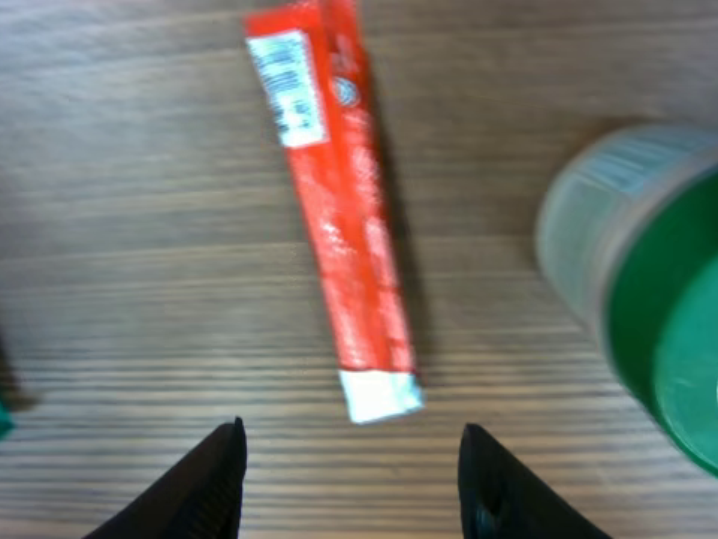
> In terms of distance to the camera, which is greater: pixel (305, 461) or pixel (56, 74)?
pixel (305, 461)
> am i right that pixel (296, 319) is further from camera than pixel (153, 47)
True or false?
True.
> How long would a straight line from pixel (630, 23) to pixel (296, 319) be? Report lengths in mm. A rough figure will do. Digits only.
145
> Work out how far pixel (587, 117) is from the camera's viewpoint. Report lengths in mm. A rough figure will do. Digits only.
152
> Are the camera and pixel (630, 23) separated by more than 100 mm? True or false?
True.
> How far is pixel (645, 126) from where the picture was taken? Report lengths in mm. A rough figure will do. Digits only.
147
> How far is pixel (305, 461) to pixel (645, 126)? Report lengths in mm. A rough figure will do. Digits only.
180
